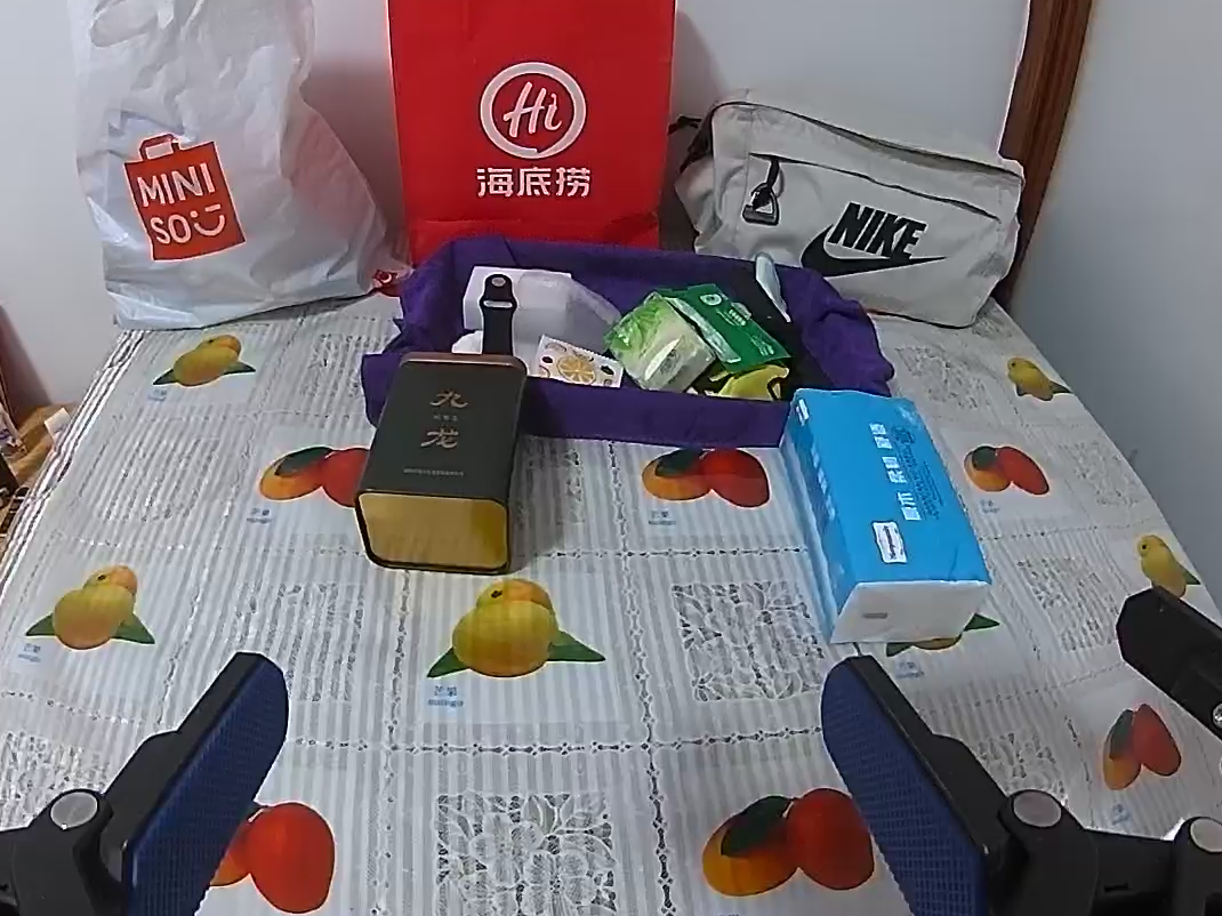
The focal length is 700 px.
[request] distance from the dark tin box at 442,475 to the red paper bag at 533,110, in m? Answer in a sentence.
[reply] The red paper bag at 533,110 lies at a distance from the dark tin box at 442,475 of about 0.341 m.
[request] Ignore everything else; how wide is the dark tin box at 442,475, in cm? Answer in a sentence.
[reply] The real width of the dark tin box at 442,475 is roughly 7.7 cm.
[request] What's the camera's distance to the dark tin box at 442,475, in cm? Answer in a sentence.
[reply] In this image, the depth of the dark tin box at 442,475 is roughly 35.3 cm.
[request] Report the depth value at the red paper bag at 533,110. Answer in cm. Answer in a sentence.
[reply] The distance from the camera to the red paper bag at 533,110 is 51.9 cm.
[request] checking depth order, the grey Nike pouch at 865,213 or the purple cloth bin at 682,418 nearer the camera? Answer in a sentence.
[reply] Between the purple cloth bin at 682,418 and the grey Nike pouch at 865,213, the nearer to the camera turns out to be the purple cloth bin.
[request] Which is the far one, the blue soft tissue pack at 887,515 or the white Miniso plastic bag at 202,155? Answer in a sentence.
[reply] Checking the blue soft tissue pack at 887,515 against the white Miniso plastic bag at 202,155, the farther from the camera turns out to be the white Miniso plastic bag.
